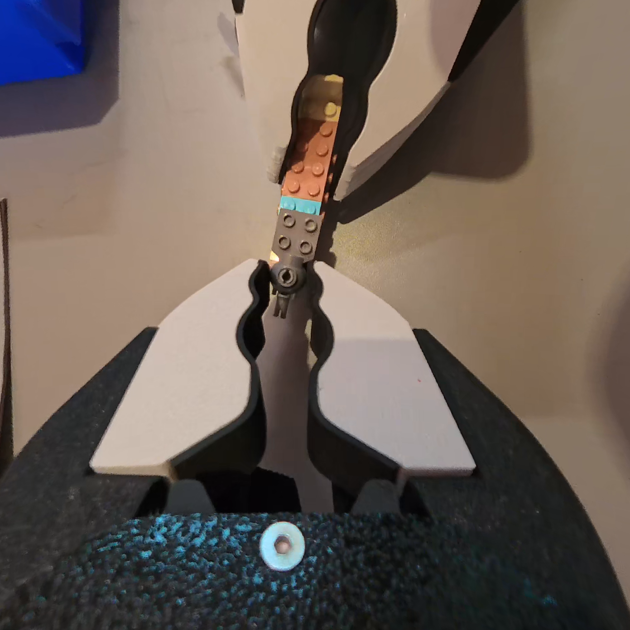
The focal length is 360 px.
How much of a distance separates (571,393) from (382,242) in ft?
0.333

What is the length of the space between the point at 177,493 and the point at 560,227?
180mm

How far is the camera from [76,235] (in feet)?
0.606

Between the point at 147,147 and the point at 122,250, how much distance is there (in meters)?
0.056

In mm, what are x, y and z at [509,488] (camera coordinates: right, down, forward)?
(31, 28, 64)

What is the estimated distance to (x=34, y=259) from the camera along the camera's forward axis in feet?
0.611

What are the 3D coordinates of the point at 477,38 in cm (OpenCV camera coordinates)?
(4.9, -8.5, 11.2)

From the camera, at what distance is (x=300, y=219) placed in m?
0.136

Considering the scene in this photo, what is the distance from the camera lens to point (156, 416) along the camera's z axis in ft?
0.227

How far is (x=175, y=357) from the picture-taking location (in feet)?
0.270

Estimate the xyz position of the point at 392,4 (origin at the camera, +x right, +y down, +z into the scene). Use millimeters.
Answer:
(23, -96, 110)

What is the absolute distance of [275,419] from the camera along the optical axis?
0.573 ft

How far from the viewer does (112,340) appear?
0.182 meters

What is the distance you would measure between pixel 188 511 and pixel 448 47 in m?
0.141

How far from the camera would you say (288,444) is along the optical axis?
17.4 cm

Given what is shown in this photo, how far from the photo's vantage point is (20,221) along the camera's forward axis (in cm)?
18.8

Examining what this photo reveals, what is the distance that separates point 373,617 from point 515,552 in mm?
24
